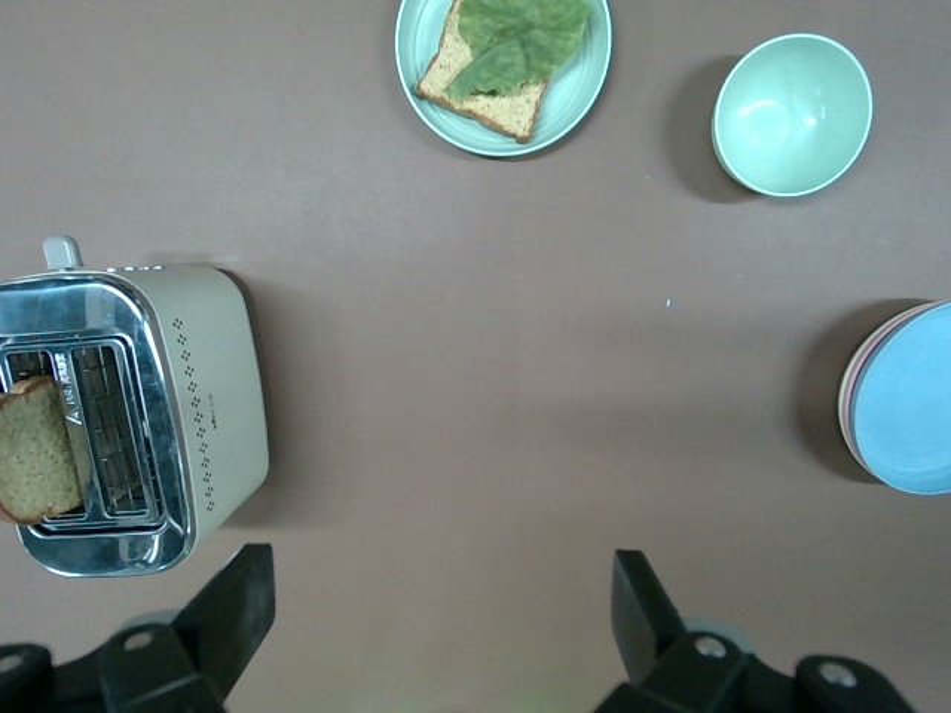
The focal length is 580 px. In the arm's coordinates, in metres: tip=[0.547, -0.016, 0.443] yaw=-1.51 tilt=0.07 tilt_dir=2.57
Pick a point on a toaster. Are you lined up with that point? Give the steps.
Toaster: pixel (146, 348)
Spot straight below the gripper: (489, 359)
Offset right in the picture: about -0.257 m
Offset up in the picture: about 0.037 m
Picture right, in the arm's axes = (cos(yaw), sin(yaw)) = (cos(-1.51), sin(-1.51)) = (0.061, -0.998)
Picture up, in the arm's axes = (-sin(yaw), cos(yaw)) = (0.998, 0.061)
Move = offset right * picture right + offset up * picture up = -0.257 * (0.061, -0.998) + 0.037 * (0.998, 0.061) = (0.021, 0.259) m
Goal = tip + move = (0.547, -0.016) + (0.021, 0.259) = (0.568, 0.243) m
Length of the move = sqrt(0.021^2 + 0.259^2) = 0.260 m
Lined up (within 0.02 m)? 0.260 >= 0.02, so no
